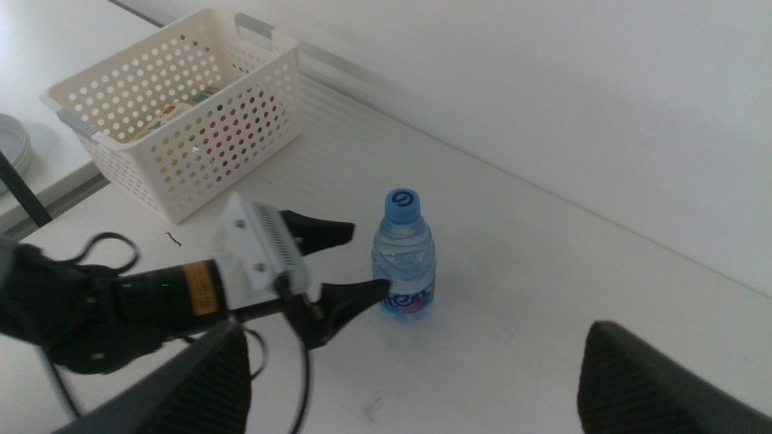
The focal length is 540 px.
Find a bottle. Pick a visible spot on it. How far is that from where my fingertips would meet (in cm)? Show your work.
Where the fingertips would meet: pixel (411, 366), depth ≈ 11.9 cm
Bottle: pixel (403, 245), depth ≈ 50.1 cm
Forward = object depth - fingertip depth = 50.1 - 11.9 = 38.2 cm
Right of the fingertips ≈ 1.6 cm
Down from the fingertips ≈ -0.9 cm
Distance = √(forward² + right² + down²) = √(38.2² + 1.6² + (-0.9)²) = 38.2 cm
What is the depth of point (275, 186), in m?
0.732
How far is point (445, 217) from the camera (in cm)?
68.5
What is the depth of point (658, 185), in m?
0.597
